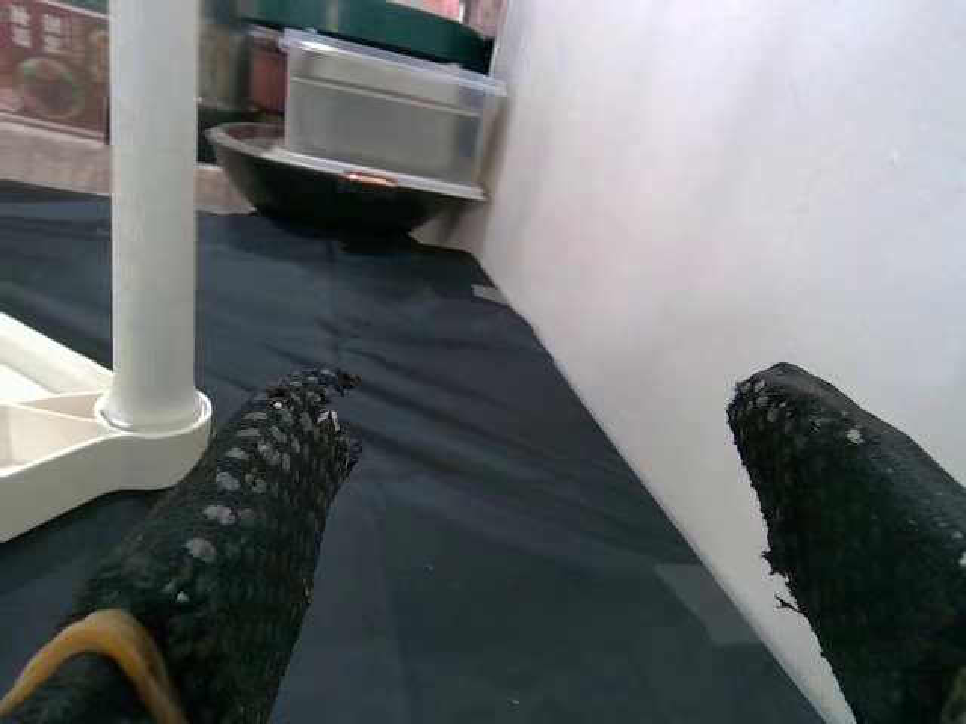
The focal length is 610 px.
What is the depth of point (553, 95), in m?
0.713
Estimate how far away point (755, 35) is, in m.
0.411
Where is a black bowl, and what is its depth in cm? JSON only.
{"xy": [356, 202], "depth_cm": 85.2}
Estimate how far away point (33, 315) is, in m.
0.459
